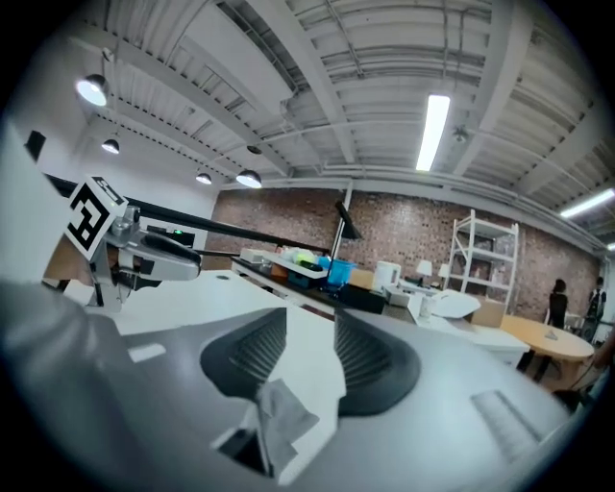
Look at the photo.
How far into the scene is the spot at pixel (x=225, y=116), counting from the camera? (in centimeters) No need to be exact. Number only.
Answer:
192
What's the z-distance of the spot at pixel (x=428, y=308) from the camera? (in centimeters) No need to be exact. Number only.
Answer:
50
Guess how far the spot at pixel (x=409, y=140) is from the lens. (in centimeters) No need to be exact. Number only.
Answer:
176
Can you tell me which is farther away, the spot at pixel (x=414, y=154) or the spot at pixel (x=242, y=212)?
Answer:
spot at pixel (x=242, y=212)
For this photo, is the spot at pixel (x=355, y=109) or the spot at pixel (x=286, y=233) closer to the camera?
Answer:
spot at pixel (x=355, y=109)
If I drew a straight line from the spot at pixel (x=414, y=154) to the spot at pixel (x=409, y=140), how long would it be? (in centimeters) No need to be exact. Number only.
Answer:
34
